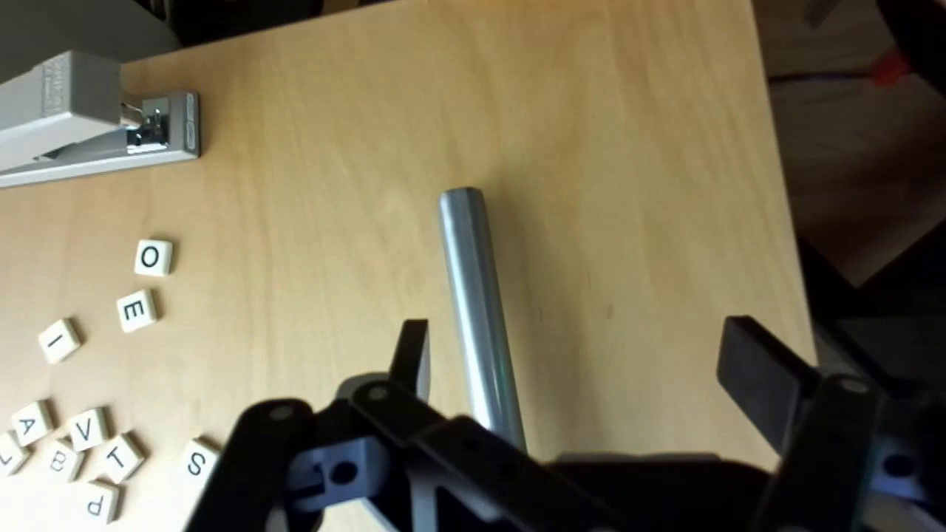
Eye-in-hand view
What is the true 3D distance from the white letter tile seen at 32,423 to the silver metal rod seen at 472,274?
Approximately 258 mm
